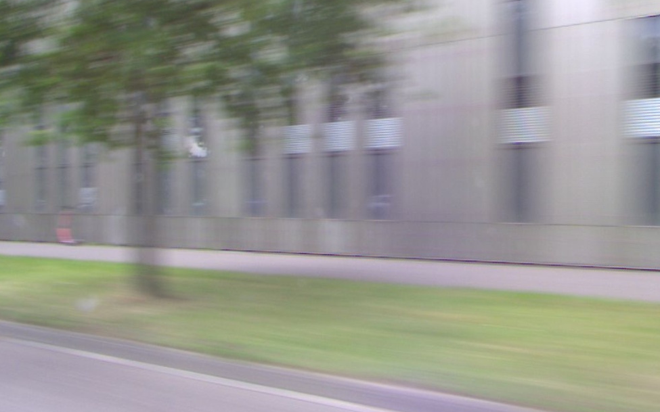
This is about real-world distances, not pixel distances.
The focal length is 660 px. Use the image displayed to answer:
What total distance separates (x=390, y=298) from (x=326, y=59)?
4.35 metres

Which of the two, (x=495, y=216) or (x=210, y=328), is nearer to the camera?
(x=210, y=328)

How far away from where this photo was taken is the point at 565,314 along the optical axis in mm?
7807

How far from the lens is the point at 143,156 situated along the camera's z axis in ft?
30.6

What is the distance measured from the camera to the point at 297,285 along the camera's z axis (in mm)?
10997

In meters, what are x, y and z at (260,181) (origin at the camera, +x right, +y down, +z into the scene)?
(-1.75, -0.61, 17.65)

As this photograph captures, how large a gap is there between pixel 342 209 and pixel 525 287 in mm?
6497

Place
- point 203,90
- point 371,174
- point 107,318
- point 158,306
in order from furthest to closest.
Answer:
point 371,174
point 203,90
point 158,306
point 107,318

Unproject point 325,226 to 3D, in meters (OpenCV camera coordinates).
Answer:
(-0.08, 0.49, 16.26)

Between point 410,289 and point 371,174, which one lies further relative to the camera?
point 371,174

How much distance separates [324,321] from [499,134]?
710cm

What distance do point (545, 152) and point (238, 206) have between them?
867cm

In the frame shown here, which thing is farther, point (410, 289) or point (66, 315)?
point (410, 289)

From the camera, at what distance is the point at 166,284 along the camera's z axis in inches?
454

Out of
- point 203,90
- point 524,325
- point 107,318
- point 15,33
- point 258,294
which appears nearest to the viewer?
point 524,325

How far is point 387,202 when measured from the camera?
1509 centimetres

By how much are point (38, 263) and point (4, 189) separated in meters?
10.8

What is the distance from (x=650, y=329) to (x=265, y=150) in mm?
11905

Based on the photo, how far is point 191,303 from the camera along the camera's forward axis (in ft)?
30.0

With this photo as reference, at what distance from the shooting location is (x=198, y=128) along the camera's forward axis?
64.1 feet

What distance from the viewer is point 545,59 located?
1259 centimetres

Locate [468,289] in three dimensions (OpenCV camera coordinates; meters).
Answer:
(2.09, 1.22, 9.89)

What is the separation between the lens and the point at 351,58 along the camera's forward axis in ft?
39.3
